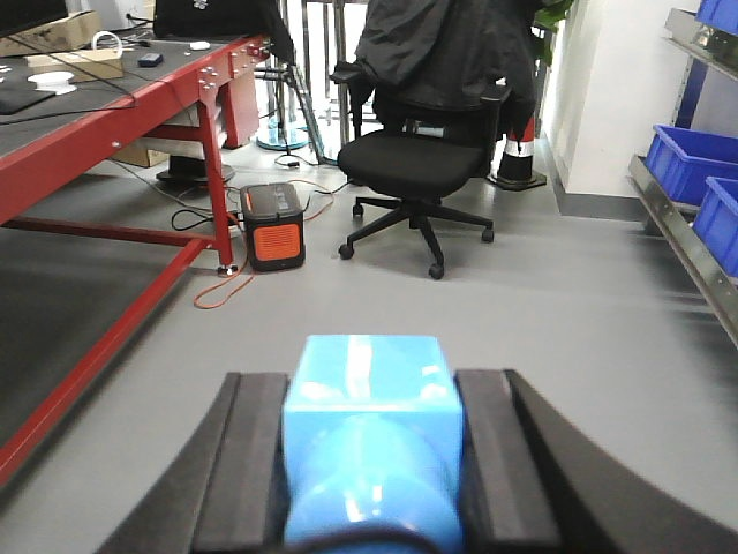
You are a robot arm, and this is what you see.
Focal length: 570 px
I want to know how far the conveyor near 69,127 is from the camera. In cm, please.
127.7 cm
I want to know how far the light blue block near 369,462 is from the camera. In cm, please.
8.4 cm
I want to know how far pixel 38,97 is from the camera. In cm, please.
144.2 cm
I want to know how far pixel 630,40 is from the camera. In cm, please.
220.2 cm
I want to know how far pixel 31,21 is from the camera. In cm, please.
147.6 cm
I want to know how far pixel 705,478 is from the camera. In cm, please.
140.5 cm
